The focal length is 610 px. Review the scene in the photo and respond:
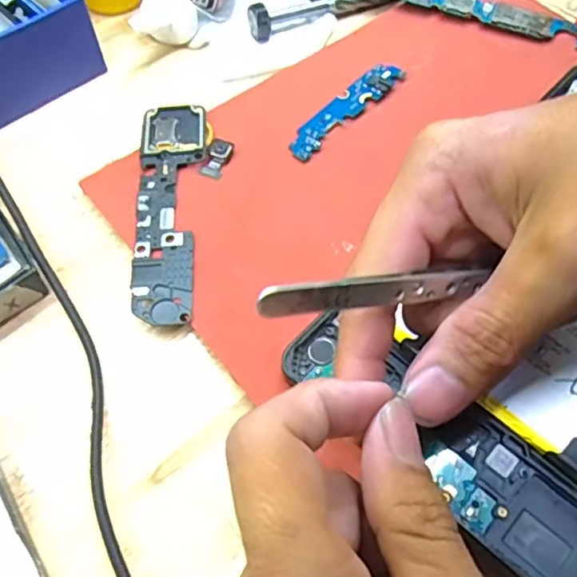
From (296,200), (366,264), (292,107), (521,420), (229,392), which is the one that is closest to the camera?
(366,264)

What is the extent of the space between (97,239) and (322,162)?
0.101 metres

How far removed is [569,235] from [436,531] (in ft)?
0.260

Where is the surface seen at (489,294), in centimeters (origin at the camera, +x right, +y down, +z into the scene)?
(5.6, 0.2, 16.9)

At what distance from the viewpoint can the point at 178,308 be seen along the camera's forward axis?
23.1 cm

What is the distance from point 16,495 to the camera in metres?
0.204

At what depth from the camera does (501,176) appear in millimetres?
164

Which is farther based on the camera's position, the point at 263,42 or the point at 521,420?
the point at 263,42

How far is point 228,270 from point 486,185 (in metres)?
0.108

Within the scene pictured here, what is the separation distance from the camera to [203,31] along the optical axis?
1.040ft

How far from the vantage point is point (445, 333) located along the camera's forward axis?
174 millimetres

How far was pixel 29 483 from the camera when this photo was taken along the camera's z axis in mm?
207

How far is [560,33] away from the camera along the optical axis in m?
0.305

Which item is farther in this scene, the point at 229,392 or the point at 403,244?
the point at 229,392

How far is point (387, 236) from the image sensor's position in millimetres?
177

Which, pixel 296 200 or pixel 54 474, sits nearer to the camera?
pixel 54 474

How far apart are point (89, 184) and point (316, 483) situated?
0.605 feet

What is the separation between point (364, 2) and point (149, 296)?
20.3 cm

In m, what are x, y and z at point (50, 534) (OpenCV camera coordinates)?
(-0.076, 0.079, 0.197)

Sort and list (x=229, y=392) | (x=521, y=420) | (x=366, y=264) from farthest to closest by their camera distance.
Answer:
(x=229, y=392) → (x=521, y=420) → (x=366, y=264)

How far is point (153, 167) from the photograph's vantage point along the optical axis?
265 millimetres

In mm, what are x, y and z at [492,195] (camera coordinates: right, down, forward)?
(56, -25, 167)

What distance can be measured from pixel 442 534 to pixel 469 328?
0.180ft
